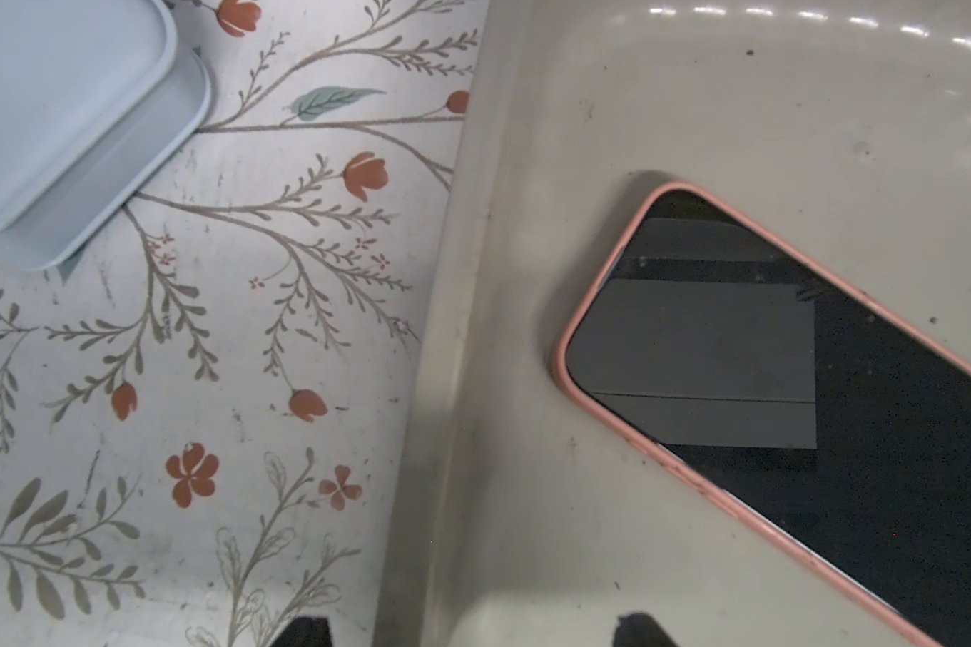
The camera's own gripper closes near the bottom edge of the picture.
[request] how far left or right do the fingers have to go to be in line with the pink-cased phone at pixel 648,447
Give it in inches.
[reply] Right by 2.1 in
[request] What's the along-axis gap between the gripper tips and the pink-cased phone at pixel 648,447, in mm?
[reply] About 50 mm
